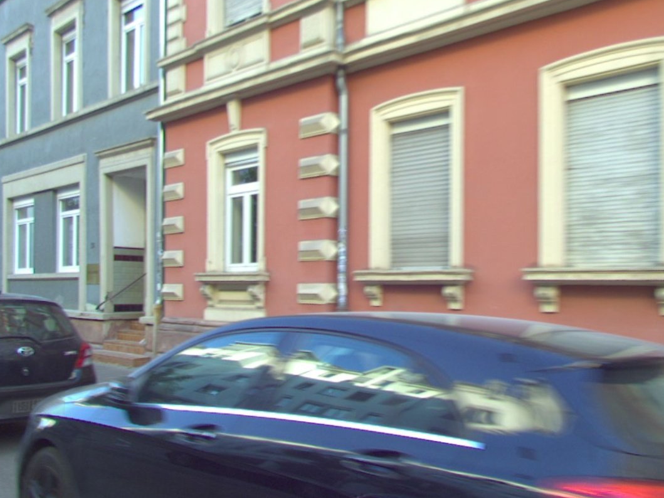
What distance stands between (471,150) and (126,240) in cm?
809

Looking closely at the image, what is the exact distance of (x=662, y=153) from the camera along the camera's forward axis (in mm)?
5696

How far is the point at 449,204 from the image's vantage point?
7.17 m

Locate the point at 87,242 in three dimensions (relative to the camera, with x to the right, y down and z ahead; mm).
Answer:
(-4886, -120, 12770)

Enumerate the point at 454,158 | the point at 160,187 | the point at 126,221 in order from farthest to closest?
the point at 126,221, the point at 160,187, the point at 454,158

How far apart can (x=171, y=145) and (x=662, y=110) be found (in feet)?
24.2

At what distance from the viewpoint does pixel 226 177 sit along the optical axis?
979 centimetres

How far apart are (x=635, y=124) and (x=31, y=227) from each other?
1407 centimetres

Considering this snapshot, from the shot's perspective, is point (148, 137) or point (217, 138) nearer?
point (217, 138)

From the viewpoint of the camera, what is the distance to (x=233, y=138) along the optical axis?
942cm

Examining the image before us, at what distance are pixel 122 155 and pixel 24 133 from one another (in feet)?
15.1

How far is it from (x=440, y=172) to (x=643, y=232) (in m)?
2.36

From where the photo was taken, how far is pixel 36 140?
47.9 ft

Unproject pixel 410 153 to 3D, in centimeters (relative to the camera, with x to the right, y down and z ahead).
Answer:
(96, -112, 765)

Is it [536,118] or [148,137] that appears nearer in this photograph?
[536,118]

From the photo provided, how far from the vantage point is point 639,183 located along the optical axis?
5.79m

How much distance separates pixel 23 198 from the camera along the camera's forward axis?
15399mm

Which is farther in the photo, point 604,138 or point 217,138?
point 217,138

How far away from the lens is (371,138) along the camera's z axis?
7809 mm

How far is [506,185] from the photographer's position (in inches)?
258

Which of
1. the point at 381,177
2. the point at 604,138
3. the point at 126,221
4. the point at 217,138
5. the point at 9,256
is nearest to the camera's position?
the point at 604,138

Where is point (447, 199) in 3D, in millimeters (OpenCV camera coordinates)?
(1337, -558, 7220)

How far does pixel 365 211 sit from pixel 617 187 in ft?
9.87
